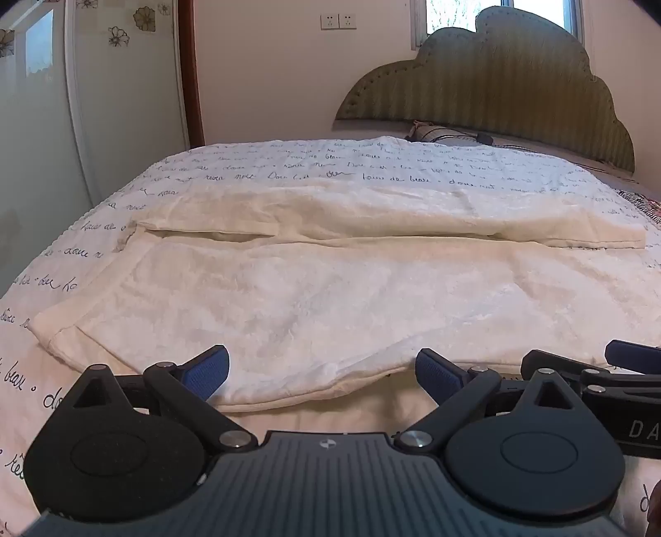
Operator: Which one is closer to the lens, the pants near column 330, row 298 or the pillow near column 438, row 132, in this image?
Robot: pants
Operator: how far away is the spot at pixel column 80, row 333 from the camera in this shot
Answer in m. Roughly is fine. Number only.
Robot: 0.19
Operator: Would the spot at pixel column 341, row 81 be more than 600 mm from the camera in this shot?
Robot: yes
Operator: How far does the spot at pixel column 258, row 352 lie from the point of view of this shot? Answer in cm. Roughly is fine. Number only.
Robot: 20
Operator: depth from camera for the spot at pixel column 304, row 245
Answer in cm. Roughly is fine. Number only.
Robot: 31
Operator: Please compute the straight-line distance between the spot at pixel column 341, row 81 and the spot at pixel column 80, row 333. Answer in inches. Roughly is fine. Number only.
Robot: 63
